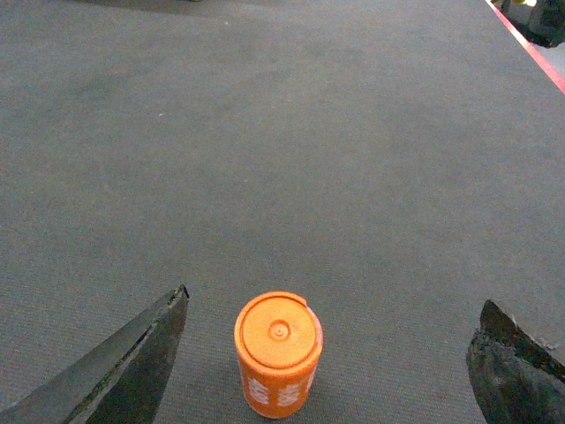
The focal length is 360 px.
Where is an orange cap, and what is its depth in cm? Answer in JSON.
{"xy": [278, 353], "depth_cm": 17.1}
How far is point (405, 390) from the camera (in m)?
0.238
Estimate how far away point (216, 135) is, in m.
0.451
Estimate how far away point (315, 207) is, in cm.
36.5
